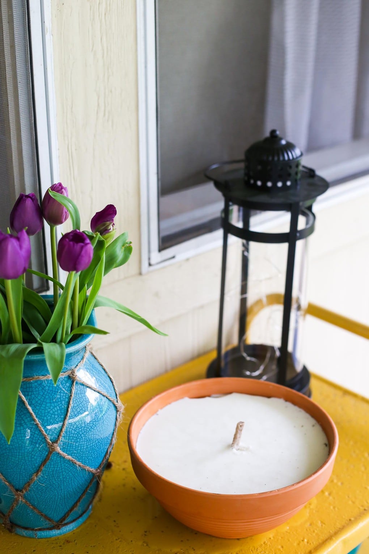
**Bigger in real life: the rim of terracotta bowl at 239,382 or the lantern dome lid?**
The rim of terracotta bowl, in real size.

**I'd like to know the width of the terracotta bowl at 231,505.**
Roughly 20.9 cm.

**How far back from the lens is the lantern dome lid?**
Estimated at 110.1 cm.

